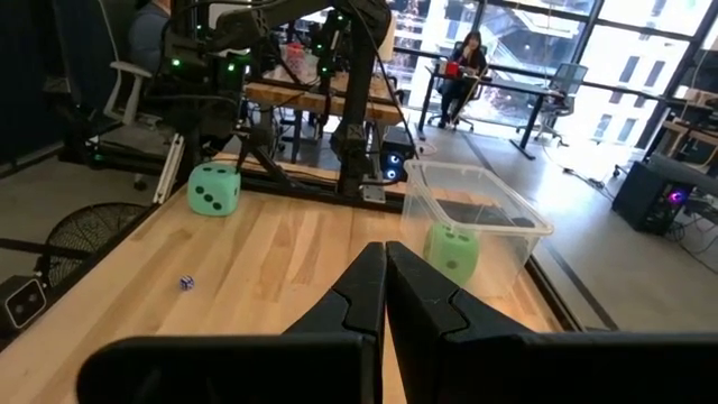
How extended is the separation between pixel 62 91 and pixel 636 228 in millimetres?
3629

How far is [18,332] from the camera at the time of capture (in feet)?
1.342

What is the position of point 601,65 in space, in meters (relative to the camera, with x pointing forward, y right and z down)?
(4.477, 3.043, -1.639)

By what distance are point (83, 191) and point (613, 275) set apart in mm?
3320

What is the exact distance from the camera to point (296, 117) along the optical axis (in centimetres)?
292.0

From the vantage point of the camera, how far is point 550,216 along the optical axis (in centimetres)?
291.8

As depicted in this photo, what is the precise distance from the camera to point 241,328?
0.474m

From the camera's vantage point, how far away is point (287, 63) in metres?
1.992

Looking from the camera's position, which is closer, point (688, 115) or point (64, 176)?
point (64, 176)

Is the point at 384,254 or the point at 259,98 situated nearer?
the point at 384,254

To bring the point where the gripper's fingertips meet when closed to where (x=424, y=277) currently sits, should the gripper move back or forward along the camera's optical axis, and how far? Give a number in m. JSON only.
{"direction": "back", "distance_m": 0.028}

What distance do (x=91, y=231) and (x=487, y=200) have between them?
3.929ft

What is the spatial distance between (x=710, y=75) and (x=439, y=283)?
14.660 ft

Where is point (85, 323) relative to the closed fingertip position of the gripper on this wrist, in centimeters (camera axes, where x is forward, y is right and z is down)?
(33.0, -34.2, 13.6)

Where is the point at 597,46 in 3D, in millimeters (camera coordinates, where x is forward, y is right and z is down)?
(4416, 2948, -1852)

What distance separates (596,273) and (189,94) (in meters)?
2.523

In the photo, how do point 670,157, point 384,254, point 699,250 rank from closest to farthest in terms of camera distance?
point 384,254 < point 699,250 < point 670,157

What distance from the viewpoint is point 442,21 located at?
4.433 metres

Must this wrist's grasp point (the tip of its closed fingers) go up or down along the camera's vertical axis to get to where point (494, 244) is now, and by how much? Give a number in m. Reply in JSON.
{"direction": "down", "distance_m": 0.052}

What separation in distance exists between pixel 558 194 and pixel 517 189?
404mm

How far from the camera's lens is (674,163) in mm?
2970

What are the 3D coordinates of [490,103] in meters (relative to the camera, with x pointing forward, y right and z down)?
(4.583, 1.685, -1.184)

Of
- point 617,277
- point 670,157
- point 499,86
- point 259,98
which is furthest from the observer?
point 499,86

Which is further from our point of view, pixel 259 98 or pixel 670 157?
pixel 670 157

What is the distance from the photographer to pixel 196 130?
64.2cm

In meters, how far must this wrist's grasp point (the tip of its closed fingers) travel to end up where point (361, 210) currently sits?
0.713

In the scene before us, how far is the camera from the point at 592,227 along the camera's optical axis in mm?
2849
